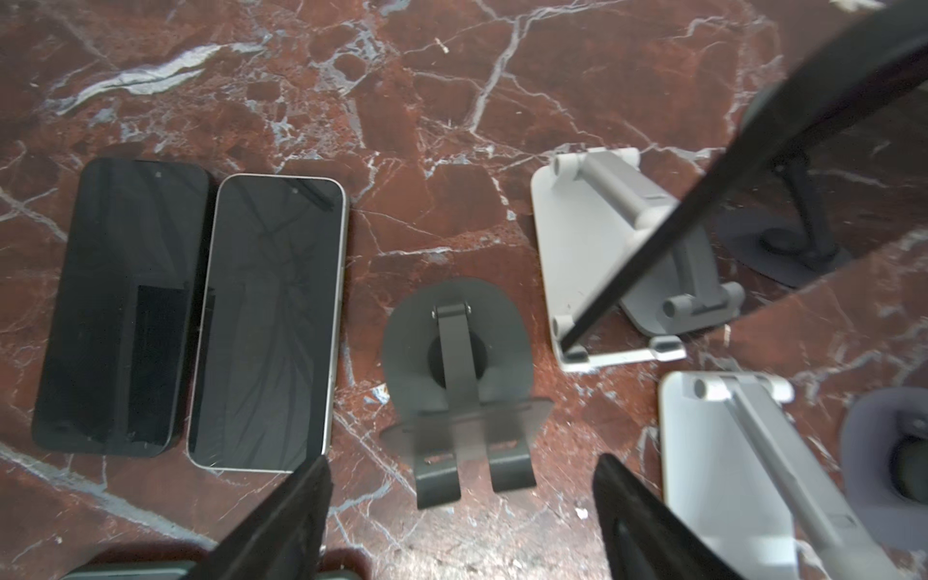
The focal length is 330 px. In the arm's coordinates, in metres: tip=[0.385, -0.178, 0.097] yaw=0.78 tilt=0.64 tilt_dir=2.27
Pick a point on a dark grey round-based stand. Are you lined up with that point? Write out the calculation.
Dark grey round-based stand: at (456, 351)
Where the gripper would land if lowered straight down: (452, 414)
Offset right in the image: about 0.001 m
Offset up in the image: about 0.032 m
Image right, in the arm's axes = (cos(yaw), sin(yaw)) = (cos(0.78), sin(0.78)) = (0.711, 0.703)
Image up, in the arm's axes = (-sin(yaw), cos(yaw)) = (-0.703, 0.711)
Move = offset right * image right + offset up * image up = 0.001 * (0.711, 0.703) + 0.032 * (-0.703, 0.711) = (-0.022, 0.023) m
Goal = tip + move = (0.385, -0.178) + (-0.022, 0.023) = (0.363, -0.155) m
Length of the move = sqrt((-0.022)^2 + 0.023^2) = 0.032 m
Lined up (within 0.02 m)? 0.032 >= 0.02, so no
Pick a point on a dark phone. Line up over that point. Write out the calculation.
Dark phone: at (117, 365)
Where the gripper would land if lowered straight down: (452, 414)
Offset right in the image: about -0.174 m
Offset up in the image: about 0.026 m
Image right, in the arm's axes = (cos(yaw), sin(yaw)) = (cos(0.78), sin(0.78)) = (0.711, 0.703)
Image up, in the arm's axes = (-sin(yaw), cos(yaw)) = (-0.703, 0.711)
Move = offset right * image right + offset up * image up = -0.174 * (0.711, 0.703) + 0.026 * (-0.703, 0.711) = (-0.142, -0.104) m
Goal = tip + move = (0.385, -0.178) + (-0.142, -0.104) = (0.243, -0.282) m
Length of the move = sqrt((-0.142)^2 + (-0.104)^2) = 0.176 m
Lined up to begin with (within 0.02 m)? 0.176 >= 0.02, so no
